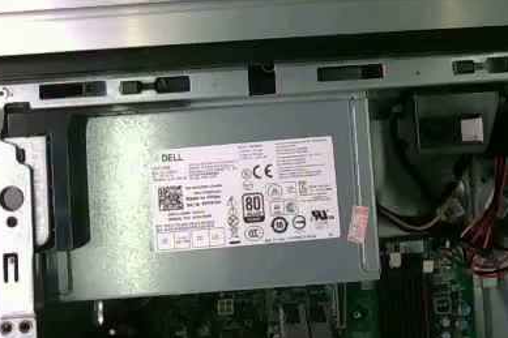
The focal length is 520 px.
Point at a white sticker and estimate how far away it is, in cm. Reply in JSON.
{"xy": [250, 193], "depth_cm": 21.6}
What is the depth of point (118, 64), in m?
0.206
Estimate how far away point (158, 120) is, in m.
0.216
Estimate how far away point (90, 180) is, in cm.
21.4
